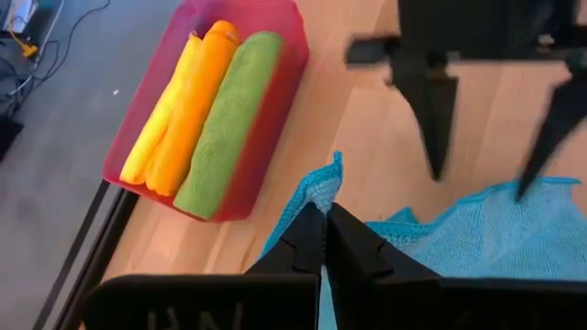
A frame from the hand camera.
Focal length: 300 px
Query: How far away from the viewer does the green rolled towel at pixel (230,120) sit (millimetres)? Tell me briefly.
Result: The distance from the camera to the green rolled towel at pixel (230,120) is 297 millimetres.
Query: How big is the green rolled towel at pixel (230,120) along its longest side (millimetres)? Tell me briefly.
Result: The real-world length of the green rolled towel at pixel (230,120) comes to approximately 205 millimetres.
